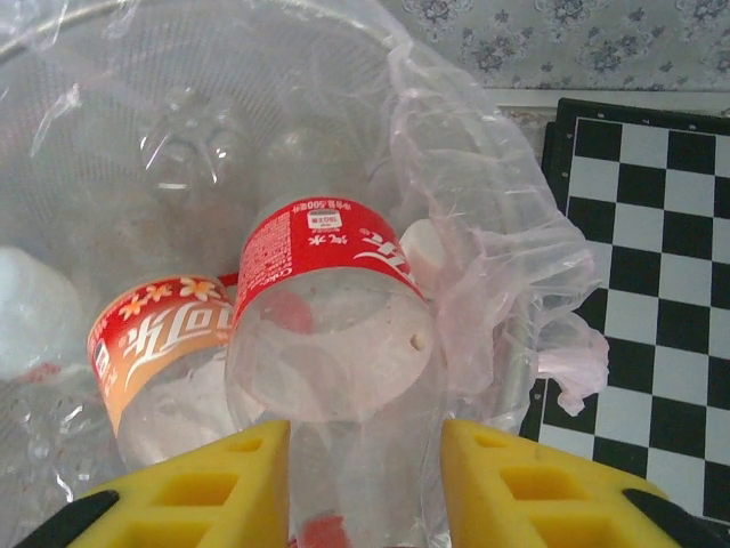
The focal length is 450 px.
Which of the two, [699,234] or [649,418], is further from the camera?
[699,234]

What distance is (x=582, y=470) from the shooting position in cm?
6.8

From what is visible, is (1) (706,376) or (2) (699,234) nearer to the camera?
(1) (706,376)

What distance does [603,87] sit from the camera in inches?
18.92

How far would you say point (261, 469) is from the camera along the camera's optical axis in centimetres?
7.0

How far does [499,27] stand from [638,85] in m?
0.178

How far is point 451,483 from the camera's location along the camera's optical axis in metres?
0.087

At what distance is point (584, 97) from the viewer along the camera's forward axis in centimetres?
47.7

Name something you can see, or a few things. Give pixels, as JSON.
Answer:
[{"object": "orange-labelled bottle", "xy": [160, 330]}, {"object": "red label", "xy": [324, 258]}]

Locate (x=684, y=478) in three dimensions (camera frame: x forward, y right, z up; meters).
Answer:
(0.331, 0.239, -0.153)

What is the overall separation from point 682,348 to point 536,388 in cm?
12.1

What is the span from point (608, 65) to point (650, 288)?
23.9cm

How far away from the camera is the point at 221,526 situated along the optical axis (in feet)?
0.183

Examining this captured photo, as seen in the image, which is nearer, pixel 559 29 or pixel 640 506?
pixel 640 506

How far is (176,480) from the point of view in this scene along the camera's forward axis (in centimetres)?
7.0

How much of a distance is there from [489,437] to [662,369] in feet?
1.138

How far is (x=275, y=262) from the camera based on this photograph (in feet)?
0.459

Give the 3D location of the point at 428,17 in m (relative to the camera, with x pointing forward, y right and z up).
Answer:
(0.413, 0.058, 0.240)
